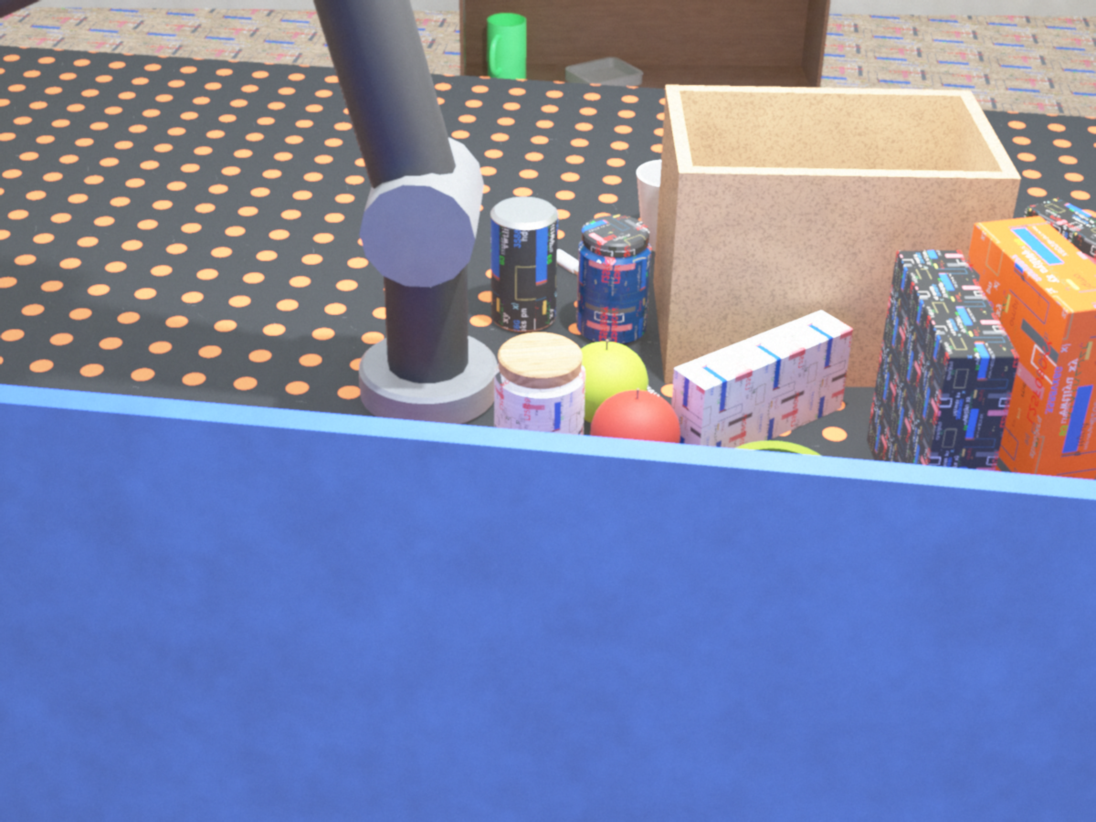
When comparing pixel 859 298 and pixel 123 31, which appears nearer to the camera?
pixel 859 298

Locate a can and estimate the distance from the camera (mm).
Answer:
[523,264], 1528 mm

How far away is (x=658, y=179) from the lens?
1.731 meters

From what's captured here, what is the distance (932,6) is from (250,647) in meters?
4.151

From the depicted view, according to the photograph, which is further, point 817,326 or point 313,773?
point 817,326

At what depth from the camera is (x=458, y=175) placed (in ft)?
4.408

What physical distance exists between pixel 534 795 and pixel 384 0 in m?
0.623

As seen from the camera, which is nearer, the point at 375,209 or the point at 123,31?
the point at 375,209

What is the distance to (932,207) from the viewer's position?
4.589 ft

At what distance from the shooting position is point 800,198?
1.394 m

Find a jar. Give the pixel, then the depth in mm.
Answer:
(540, 384), 1315 mm

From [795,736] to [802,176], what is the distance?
20.86 inches

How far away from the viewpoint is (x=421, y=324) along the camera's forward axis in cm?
139.6

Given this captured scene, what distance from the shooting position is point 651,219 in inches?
67.03

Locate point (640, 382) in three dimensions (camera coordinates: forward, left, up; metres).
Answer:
(1.410, -0.083, 0.026)

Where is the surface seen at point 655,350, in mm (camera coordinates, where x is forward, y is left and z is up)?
(1553, -106, 60)

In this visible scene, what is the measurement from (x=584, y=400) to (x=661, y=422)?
72 mm

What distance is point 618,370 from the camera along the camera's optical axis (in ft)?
4.590

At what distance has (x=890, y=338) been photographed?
1.345m
